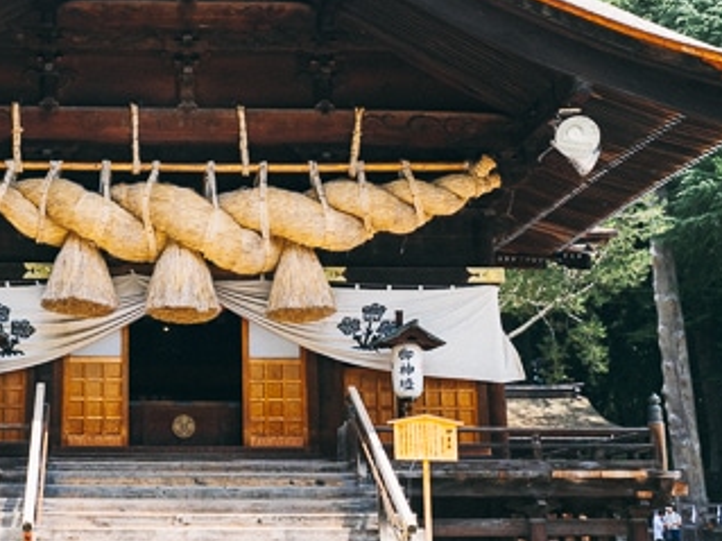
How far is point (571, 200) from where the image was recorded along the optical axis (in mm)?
13209

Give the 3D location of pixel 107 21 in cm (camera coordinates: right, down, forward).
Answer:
(-226, -224, 1060)

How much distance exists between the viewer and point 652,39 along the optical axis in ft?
31.2

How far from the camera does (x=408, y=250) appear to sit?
39.7 feet

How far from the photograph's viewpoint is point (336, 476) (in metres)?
10.2

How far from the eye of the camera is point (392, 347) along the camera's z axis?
37.0 ft

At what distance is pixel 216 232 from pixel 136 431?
298 cm

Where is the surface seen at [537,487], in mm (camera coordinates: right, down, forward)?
(1421, 1788, 10611)

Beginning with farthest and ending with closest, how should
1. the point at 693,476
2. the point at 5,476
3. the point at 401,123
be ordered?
the point at 693,476 → the point at 401,123 → the point at 5,476

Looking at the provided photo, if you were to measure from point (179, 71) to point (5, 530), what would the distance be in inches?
178

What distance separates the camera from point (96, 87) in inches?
434

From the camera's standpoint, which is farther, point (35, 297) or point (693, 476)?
point (693, 476)

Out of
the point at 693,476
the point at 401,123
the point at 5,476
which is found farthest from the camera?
the point at 693,476

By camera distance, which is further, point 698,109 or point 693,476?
point 693,476

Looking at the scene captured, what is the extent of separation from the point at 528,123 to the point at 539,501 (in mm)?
3295

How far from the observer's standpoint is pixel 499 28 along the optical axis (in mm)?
9810

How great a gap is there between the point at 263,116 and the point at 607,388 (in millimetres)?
27157

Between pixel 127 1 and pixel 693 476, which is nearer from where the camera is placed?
pixel 127 1

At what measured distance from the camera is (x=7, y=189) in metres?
10.4

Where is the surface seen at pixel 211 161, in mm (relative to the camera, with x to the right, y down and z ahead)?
(-1369, -997, 11072)

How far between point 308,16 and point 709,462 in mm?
24801

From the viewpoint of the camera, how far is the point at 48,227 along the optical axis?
10.6m

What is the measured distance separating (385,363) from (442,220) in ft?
5.79
